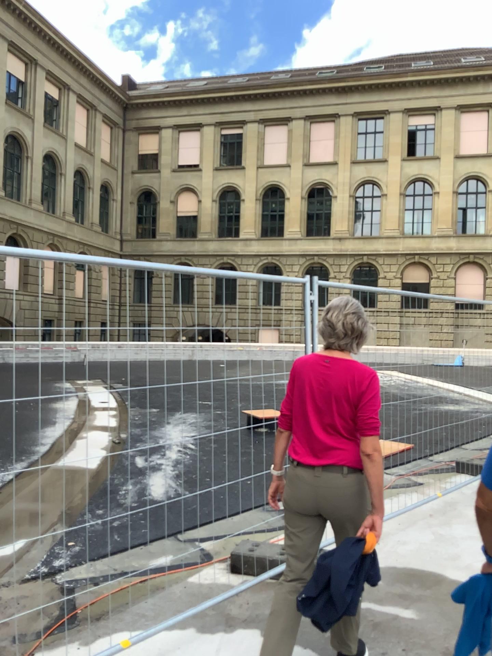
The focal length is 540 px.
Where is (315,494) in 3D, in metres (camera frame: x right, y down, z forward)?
(0.29, 0.72, 2.33)

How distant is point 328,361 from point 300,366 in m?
0.13

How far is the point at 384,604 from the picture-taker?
324 cm

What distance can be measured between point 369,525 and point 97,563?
7.50 feet

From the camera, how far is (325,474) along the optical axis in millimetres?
2322

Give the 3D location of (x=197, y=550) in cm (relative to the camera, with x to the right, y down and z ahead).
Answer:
(-36, 163, 394)

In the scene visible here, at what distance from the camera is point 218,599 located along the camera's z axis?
322 cm

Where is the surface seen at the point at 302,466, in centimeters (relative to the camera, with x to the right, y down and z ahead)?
(24, 62, 238)

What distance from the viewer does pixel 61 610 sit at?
3.10m

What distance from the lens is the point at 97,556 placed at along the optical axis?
3.86 meters

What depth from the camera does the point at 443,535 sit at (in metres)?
4.19

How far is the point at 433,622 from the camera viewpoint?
9.84ft

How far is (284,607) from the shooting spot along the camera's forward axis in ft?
7.54

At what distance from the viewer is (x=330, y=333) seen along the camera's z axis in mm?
2379
